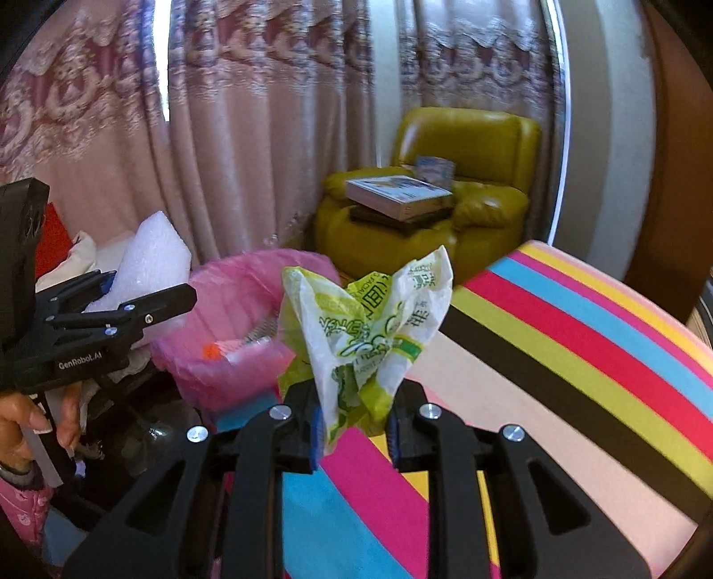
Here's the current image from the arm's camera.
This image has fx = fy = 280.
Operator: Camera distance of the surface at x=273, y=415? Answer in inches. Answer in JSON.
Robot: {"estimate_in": 2.9}
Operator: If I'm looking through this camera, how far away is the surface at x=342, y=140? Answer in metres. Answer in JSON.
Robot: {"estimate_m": 1.346}
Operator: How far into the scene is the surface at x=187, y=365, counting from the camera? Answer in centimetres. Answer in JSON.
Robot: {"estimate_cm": 21.3}
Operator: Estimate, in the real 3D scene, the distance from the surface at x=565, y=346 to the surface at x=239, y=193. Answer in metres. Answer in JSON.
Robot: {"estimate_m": 1.130}
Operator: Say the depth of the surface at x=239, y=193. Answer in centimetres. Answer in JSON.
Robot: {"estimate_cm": 98.9}
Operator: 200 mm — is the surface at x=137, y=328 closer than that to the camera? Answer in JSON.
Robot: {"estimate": true}
